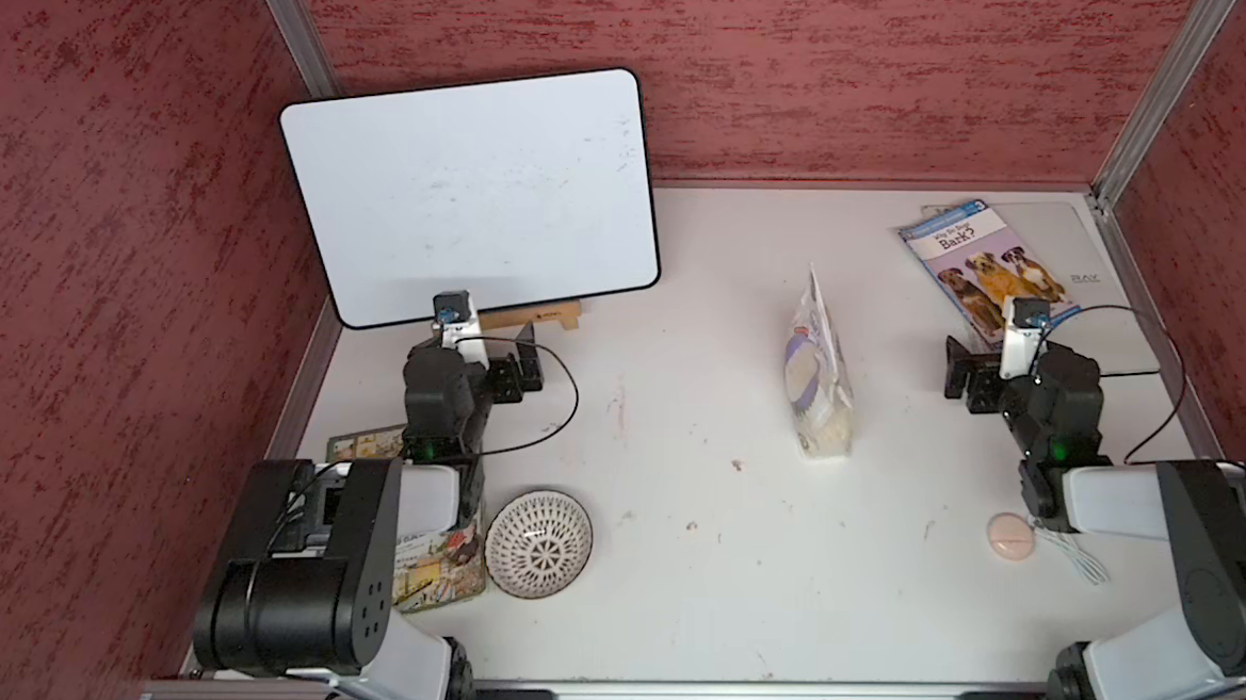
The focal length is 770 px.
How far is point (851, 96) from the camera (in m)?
1.144
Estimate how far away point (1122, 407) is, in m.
1.002
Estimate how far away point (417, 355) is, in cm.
74.9
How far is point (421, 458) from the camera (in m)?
0.741
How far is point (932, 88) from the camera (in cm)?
112.7
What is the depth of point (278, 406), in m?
1.028
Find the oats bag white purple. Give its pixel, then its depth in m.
(820, 397), 0.868 m
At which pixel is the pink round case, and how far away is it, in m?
(1010, 535), 0.872 m
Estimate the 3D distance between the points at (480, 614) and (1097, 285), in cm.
92.8
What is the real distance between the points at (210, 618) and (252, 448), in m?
0.589
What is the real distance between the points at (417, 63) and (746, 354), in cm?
62.3
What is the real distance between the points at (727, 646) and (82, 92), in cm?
81.2
